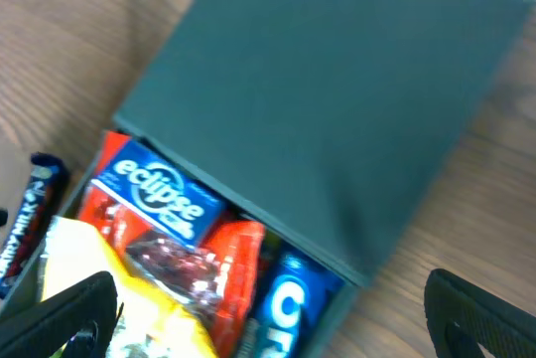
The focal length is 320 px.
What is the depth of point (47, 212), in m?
0.320
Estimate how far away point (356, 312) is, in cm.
23.9
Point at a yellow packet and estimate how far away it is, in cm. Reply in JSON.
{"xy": [160, 332], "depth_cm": 19.8}
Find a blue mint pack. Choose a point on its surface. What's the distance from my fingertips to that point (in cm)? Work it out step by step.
Where the fingertips would meet: pixel (265, 296), depth ≈ 9.5 cm
Blue mint pack: pixel (140, 179), depth ≈ 20.4 cm
Forward = object depth − fingertip depth = 20.4 − 9.5 = 10.9 cm
Right of the fingertips ≈ -8.0 cm
Down from the fingertips ≈ -3.4 cm
Straight-line distance = √(forward² + right² + down²) = √(10.9² + (-8.0)² + (-3.4)²) = 13.9 cm
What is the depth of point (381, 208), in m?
0.171
